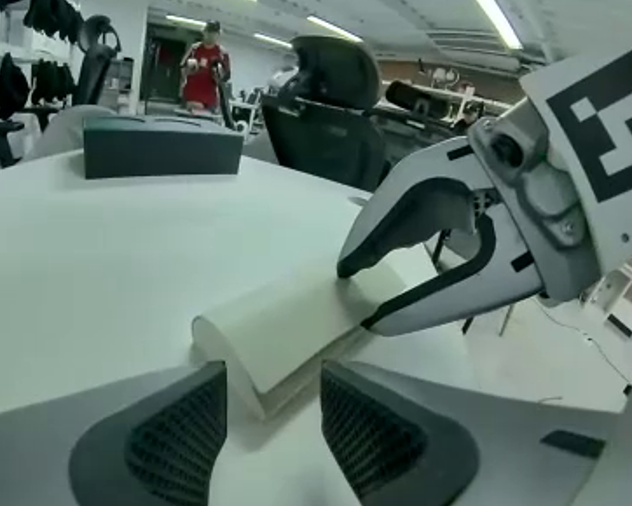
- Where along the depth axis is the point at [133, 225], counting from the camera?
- 22.1 cm or so.
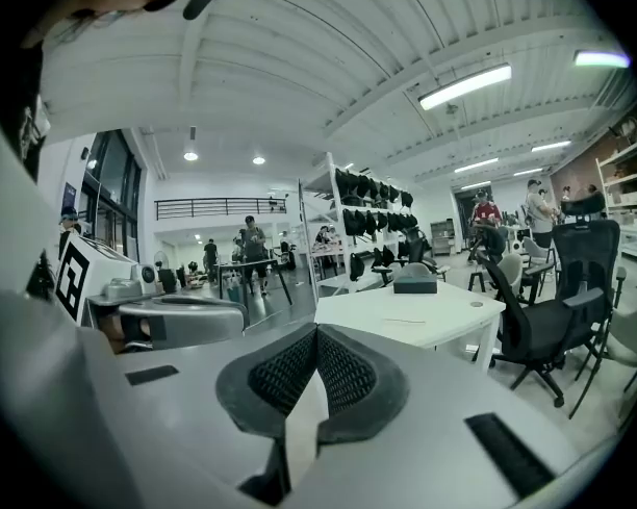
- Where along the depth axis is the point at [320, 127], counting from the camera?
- 210.3 cm or so.
